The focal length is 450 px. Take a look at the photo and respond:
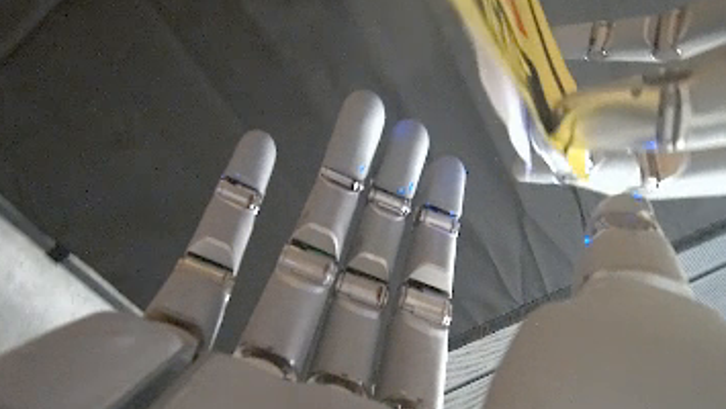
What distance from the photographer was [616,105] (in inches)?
5.44

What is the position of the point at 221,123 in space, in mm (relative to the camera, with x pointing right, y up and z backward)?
(-198, 100, -669)

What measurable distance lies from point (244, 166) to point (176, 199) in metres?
0.630

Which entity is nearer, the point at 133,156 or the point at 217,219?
the point at 217,219

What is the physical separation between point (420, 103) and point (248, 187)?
548 millimetres

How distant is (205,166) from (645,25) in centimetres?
59.5

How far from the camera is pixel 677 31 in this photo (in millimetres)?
220

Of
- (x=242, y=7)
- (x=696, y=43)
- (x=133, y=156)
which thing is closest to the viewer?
(x=696, y=43)

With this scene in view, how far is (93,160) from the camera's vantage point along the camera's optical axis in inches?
27.15

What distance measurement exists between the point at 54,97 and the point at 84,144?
64mm

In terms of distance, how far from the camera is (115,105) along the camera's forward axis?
655mm

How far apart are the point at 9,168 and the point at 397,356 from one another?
787 millimetres

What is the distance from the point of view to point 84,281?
778mm

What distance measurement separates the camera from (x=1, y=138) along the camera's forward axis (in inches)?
26.40

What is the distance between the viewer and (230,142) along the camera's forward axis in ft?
2.236

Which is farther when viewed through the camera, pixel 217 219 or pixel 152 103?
pixel 152 103

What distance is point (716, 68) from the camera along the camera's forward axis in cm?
12.7

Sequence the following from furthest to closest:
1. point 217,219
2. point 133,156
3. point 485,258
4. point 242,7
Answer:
point 485,258, point 133,156, point 242,7, point 217,219

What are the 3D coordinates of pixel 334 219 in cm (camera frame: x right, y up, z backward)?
(-0.8, -0.4, -12.3)

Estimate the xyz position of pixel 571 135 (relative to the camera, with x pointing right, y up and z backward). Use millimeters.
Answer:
(66, 19, -148)

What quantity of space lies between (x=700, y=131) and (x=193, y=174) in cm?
67.1

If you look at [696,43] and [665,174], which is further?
[696,43]

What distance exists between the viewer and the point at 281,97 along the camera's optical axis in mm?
653
